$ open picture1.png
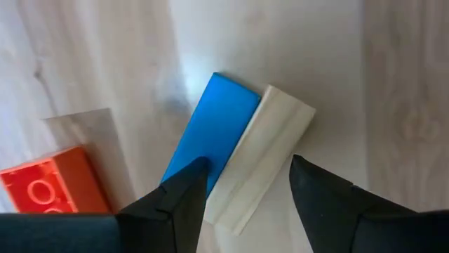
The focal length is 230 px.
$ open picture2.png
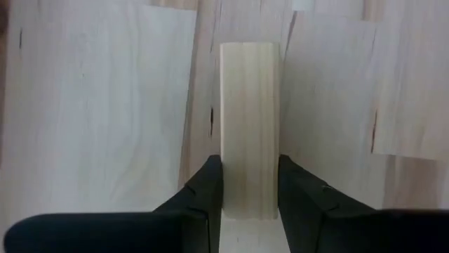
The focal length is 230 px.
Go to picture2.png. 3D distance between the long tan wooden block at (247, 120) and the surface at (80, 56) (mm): 81
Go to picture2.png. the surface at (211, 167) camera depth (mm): 90
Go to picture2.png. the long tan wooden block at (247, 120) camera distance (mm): 91
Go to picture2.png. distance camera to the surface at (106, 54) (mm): 102
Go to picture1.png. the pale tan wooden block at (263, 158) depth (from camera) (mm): 113
